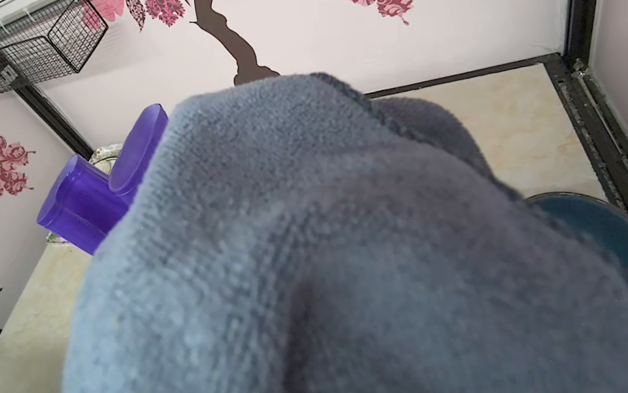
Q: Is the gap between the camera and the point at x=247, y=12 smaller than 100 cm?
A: yes
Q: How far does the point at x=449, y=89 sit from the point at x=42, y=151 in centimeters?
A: 103.3
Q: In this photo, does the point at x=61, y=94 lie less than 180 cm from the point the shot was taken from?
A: yes
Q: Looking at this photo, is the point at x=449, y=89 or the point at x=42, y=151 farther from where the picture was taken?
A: point at x=42, y=151
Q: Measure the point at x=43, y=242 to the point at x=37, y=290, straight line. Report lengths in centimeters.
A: 17.7
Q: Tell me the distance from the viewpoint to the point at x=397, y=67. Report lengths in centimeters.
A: 87.5
